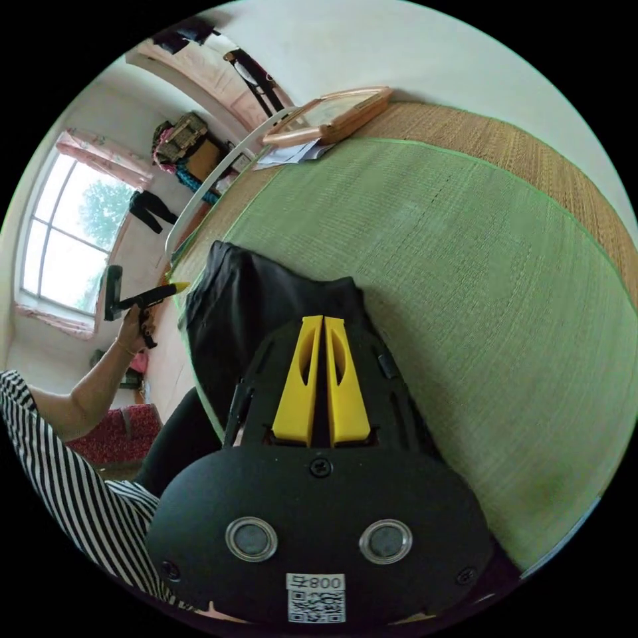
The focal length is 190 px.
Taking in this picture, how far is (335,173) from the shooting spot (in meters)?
0.29

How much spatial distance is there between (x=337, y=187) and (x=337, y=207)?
5.4cm

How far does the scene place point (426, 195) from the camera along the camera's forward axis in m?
0.20

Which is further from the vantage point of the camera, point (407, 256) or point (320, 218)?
point (320, 218)

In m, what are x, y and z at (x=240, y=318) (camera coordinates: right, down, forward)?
(-0.130, -0.013, 0.284)

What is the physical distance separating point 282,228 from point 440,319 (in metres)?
0.30

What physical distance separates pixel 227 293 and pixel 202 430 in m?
0.26

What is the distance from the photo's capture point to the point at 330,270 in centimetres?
24.8

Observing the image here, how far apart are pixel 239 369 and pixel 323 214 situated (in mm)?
281

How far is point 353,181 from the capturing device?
0.26 metres

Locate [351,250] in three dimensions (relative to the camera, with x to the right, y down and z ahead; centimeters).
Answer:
(4.1, -10.2, 23.8)

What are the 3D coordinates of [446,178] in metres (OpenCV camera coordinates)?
(0.186, -0.218, 0.183)

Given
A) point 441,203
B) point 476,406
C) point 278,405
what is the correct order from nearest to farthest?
point 278,405
point 476,406
point 441,203

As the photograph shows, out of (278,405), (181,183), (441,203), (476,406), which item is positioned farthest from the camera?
(181,183)

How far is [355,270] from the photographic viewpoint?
230mm

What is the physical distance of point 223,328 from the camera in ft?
0.97

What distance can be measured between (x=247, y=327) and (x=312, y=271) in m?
0.13

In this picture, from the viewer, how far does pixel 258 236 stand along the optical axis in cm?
34.3

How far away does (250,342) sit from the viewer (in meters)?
0.27

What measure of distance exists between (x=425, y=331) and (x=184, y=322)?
0.50 metres

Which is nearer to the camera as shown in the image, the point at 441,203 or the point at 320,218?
the point at 441,203

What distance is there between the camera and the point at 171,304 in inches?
74.05
